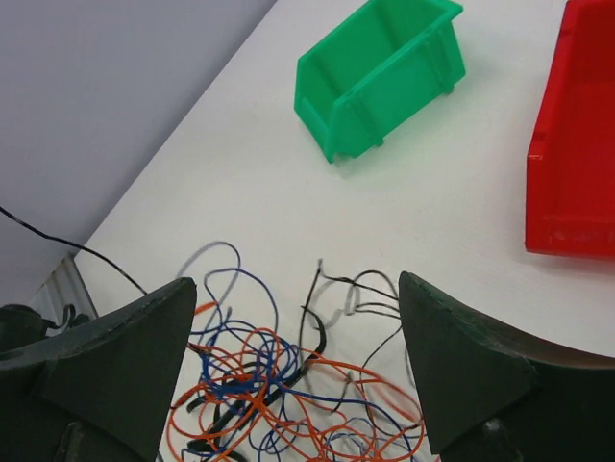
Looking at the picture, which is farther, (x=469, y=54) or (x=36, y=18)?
(x=36, y=18)

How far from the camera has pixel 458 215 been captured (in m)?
0.326

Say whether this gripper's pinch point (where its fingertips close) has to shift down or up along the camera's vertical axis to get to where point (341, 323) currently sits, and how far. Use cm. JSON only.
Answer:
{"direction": "down", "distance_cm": 6.0}

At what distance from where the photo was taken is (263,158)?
0.519m

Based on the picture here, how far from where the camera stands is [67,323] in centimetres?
56.9

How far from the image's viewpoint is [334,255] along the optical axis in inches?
14.79

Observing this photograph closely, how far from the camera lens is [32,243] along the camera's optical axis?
2.182ft

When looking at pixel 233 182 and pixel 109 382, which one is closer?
pixel 109 382

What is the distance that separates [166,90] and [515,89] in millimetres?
596

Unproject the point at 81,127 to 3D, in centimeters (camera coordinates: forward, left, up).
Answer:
(64.4, 39.1, 18.2)

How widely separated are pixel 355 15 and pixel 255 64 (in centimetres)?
29.9

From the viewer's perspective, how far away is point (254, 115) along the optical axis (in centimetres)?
58.8

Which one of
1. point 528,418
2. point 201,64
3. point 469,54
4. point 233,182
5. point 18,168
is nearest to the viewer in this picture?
point 528,418

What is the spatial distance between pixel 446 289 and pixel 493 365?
241 mm

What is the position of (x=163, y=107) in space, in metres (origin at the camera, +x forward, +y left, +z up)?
(0.716, 0.276, 0.239)

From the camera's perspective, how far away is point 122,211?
67.3cm

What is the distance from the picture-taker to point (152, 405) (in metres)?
0.106

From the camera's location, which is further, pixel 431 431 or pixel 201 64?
pixel 201 64

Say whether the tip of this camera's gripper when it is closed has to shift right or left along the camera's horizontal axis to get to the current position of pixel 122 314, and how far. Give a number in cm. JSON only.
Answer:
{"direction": "left", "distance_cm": 4.5}

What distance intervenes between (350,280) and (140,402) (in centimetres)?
26.7

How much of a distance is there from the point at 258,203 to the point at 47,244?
462 millimetres

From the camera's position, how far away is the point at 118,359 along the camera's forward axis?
3.45 inches

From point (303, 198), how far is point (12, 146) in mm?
500

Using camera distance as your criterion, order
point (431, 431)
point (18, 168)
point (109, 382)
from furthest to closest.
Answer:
point (18, 168) > point (431, 431) > point (109, 382)

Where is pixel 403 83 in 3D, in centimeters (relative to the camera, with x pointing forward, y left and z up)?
(37.0, -9.2, 14.7)

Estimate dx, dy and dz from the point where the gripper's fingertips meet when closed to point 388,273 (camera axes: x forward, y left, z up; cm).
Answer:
(18.6, -7.5, -1.6)

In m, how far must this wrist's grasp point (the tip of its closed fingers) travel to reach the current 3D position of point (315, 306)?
0.216
